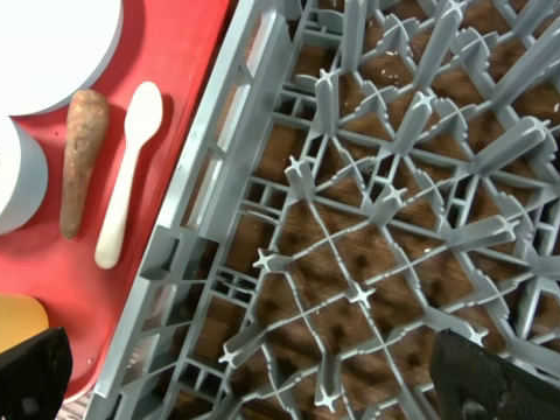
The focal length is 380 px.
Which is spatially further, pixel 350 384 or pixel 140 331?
pixel 350 384

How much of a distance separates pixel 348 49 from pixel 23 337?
315mm

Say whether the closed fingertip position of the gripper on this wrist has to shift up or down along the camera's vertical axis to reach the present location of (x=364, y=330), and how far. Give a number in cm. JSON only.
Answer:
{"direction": "down", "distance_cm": 5.0}

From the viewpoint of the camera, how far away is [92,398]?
0.19 m

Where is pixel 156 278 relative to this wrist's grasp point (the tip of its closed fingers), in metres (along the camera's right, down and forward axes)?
(-0.061, 0.003, 0.110)

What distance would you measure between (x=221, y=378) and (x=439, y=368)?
0.693 feet

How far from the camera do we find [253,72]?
0.24 meters

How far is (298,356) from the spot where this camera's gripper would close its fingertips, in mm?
193

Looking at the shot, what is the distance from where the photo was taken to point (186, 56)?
0.32 metres

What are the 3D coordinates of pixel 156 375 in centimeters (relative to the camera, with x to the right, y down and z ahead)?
(-8.9, 11.9, 26.6)

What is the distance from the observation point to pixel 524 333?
245 millimetres

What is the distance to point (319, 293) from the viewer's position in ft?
0.92

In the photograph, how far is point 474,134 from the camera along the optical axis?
0.28 meters

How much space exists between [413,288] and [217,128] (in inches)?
6.69

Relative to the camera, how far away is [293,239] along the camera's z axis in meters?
0.28

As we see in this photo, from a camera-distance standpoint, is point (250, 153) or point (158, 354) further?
point (250, 153)

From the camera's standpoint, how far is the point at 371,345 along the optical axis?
252 millimetres

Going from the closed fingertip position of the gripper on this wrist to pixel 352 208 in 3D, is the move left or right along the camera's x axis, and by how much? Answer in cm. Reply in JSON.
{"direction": "right", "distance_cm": 5.9}

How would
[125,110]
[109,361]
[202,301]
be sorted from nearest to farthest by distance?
[109,361]
[202,301]
[125,110]

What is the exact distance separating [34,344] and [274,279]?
8.29 inches

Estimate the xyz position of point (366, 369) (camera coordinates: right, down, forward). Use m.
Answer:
(0.060, 0.111, 0.268)

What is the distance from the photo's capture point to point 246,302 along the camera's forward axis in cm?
27.6

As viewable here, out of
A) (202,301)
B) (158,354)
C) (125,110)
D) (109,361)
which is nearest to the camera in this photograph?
(109,361)

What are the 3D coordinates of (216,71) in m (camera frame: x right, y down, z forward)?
(-0.036, -0.078, 0.211)

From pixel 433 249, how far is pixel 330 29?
18.2 cm

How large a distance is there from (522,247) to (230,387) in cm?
21.7

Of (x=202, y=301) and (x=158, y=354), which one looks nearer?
(x=158, y=354)
